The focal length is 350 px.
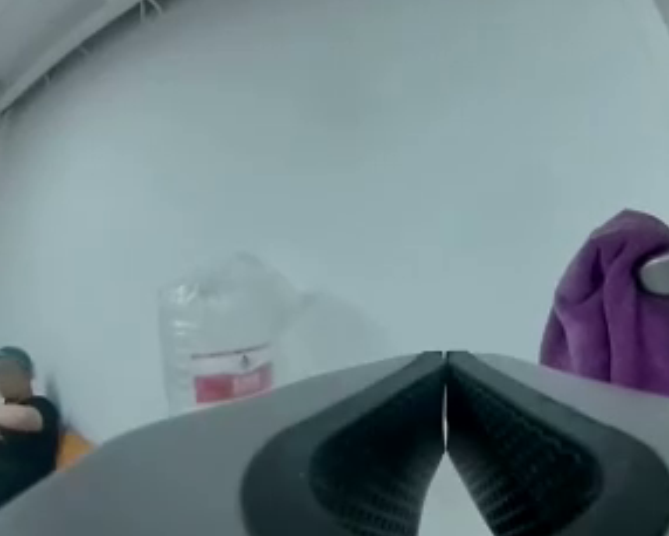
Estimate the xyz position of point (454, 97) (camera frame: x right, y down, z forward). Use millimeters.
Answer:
(313, -460, 841)

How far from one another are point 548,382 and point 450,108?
0.924m

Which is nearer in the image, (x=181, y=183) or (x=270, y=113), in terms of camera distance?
(x=270, y=113)

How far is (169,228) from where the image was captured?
1.356 m

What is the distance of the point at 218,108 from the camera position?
126.6 centimetres

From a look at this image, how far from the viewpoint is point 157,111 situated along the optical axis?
1453 mm

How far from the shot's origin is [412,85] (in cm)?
89.9

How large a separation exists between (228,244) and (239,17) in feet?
3.030

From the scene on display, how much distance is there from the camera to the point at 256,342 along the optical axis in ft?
2.809

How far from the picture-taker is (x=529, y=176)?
75.3cm

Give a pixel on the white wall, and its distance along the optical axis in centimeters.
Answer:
[394,113], 92.8 centimeters

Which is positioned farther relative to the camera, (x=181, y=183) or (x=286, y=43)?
(x=181, y=183)

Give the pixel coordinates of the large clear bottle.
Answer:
(225, 326)

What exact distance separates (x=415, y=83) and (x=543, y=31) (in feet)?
1.346

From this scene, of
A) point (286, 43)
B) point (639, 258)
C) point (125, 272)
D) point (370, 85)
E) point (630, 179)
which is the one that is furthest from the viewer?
point (125, 272)

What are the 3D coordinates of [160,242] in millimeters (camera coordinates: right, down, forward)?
(-666, -76, 1380)

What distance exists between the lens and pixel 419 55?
88.9 cm

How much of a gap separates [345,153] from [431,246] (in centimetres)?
37.6

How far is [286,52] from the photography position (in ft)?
3.698
